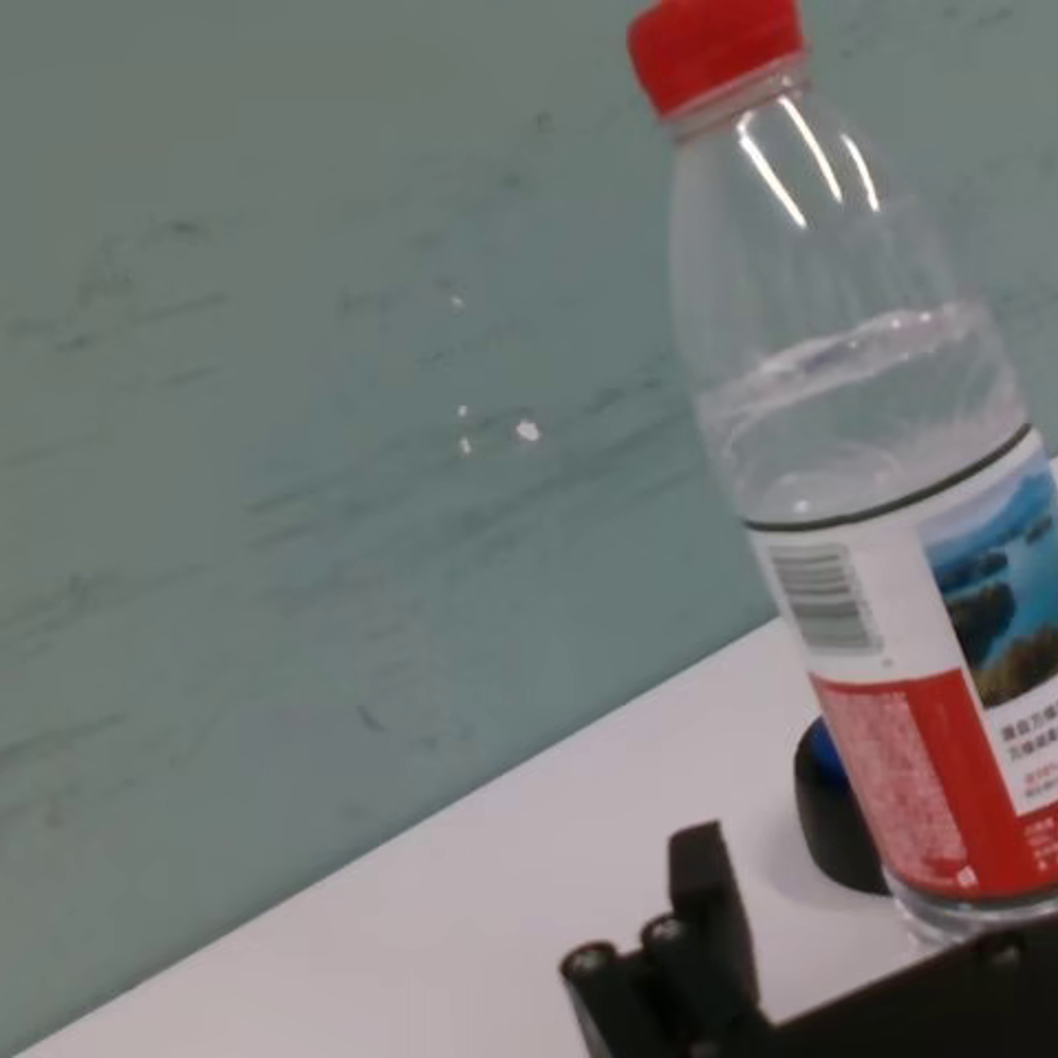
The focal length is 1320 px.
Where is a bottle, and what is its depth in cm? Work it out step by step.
Position in the image: (873, 446)
Opposite edges: (736, 511), (1021, 397)
Apparent size = sqrt((1021 - 736)**2 + (511 - 397)**2) = 307 px
Physical size ~ 6.1 cm
Distance from the camera = focal length * physical size / apparent size = 1320 * 6.1 / 307 = 26.2 cm
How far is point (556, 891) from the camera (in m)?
0.441
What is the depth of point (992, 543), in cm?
26.0
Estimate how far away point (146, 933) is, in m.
0.497
